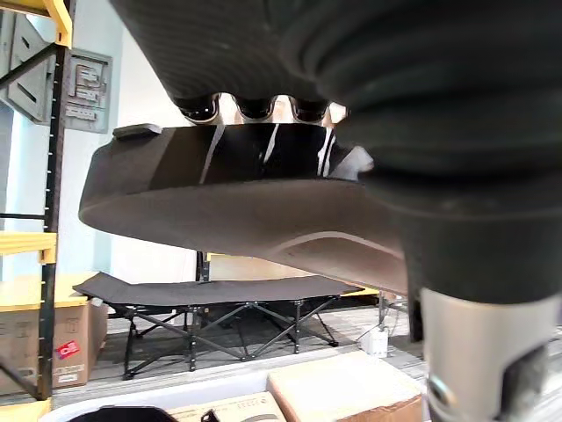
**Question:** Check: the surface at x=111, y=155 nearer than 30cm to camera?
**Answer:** Yes.

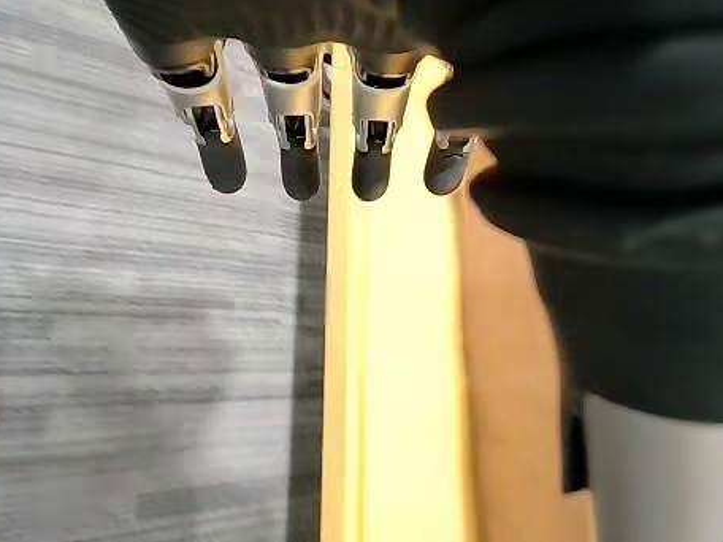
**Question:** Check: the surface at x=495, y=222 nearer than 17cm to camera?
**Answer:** Yes.

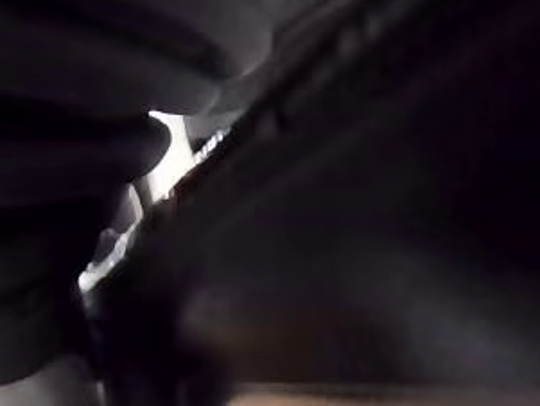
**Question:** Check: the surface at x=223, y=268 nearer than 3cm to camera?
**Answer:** No.

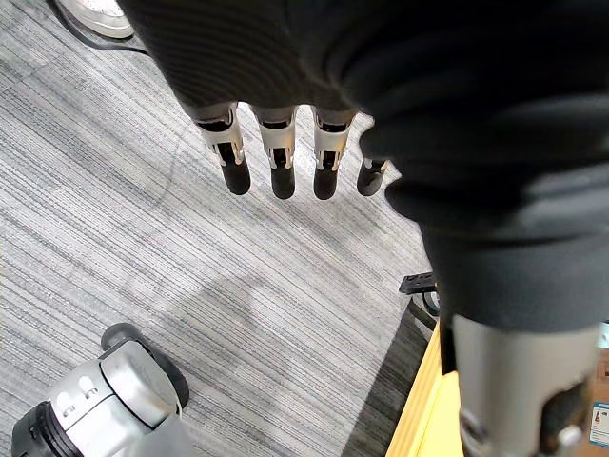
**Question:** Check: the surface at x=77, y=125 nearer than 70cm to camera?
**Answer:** Yes.

